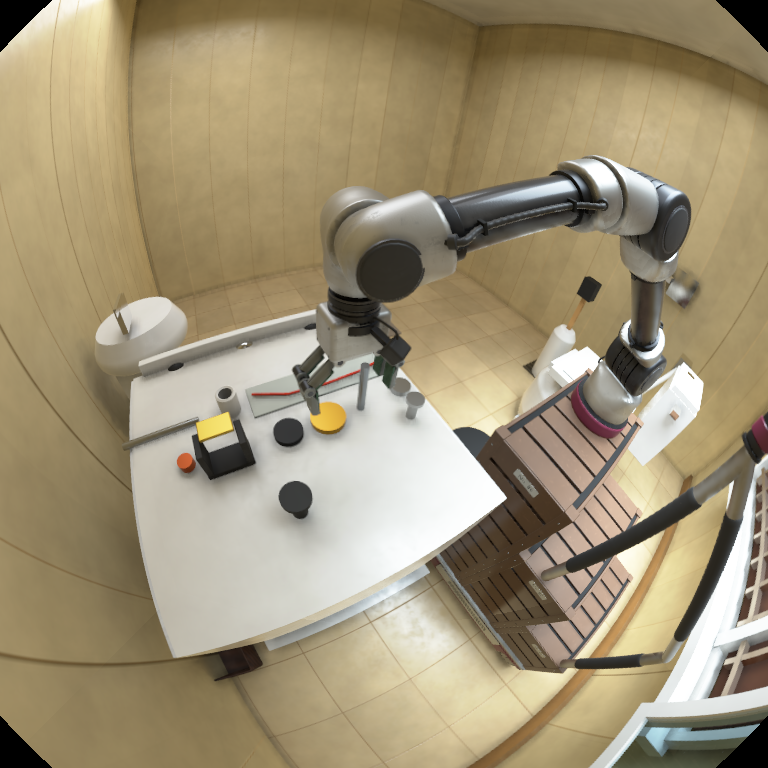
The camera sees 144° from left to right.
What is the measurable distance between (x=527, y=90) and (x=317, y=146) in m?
1.949

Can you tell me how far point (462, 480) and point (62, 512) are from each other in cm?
88.4

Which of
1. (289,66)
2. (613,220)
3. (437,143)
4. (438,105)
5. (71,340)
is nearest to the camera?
(613,220)

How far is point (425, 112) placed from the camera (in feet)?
6.932

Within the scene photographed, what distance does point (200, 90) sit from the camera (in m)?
1.158

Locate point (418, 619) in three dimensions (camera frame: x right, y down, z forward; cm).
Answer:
(13.9, 95.2, 97.5)

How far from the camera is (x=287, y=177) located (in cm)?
206.8

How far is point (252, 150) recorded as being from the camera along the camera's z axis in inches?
68.68

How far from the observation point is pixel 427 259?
213mm

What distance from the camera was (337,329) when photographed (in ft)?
1.080

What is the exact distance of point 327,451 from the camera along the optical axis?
52.3cm

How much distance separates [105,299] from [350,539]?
1.432 metres

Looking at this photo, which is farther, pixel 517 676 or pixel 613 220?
pixel 517 676

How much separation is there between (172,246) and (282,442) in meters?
2.443

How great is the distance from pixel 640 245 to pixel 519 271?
2.639 m

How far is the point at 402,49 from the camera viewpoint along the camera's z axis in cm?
151.1

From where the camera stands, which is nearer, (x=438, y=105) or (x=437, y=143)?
(x=438, y=105)

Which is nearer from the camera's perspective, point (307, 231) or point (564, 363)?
point (564, 363)

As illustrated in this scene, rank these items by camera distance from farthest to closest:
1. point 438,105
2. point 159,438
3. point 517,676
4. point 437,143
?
point 437,143
point 438,105
point 517,676
point 159,438

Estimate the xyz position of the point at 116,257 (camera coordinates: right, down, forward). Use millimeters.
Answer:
(-1433, -678, 1091)

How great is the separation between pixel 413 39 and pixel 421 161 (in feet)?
4.422

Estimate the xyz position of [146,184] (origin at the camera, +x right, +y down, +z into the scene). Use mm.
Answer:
(-1779, -1494, 1445)

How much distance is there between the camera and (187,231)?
1.917m
